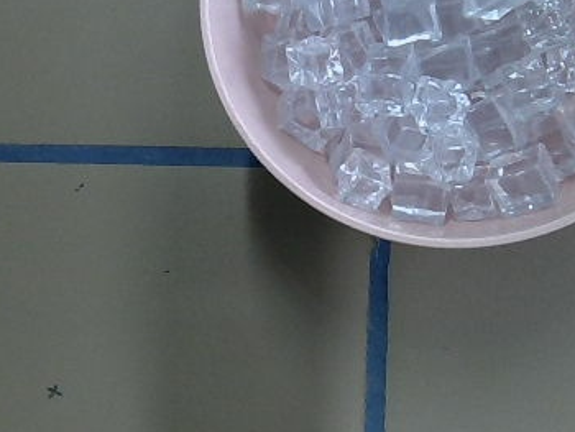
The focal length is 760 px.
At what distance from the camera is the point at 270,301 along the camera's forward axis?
39.2 centimetres

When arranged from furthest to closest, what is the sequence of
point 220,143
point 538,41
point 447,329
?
point 220,143 > point 447,329 > point 538,41

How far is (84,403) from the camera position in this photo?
40.1 cm

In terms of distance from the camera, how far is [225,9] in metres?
0.325

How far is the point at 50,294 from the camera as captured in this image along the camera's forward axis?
0.409m

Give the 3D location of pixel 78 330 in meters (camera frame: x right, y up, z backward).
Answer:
(-0.110, -0.061, -0.405)

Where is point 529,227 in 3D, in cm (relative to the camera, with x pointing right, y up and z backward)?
(9.4, -0.4, -29.1)

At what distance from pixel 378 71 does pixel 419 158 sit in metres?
0.042

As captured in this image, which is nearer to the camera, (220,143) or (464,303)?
(464,303)

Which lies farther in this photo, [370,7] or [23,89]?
[23,89]

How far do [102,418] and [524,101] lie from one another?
263 millimetres

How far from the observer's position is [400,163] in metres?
0.332

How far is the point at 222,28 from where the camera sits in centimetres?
32.0

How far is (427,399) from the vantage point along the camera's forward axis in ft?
1.235

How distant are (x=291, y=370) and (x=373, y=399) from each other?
0.044m

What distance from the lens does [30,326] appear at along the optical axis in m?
0.409

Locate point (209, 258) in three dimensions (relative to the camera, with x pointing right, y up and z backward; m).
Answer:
(-0.041, -0.022, -0.399)

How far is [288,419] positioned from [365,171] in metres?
0.138

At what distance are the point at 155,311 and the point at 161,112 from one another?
105 mm

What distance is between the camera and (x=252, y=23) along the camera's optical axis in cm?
34.1

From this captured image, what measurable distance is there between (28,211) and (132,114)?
0.076 metres

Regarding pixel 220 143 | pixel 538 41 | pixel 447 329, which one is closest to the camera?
pixel 538 41

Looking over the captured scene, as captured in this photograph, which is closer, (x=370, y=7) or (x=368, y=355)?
(x=370, y=7)
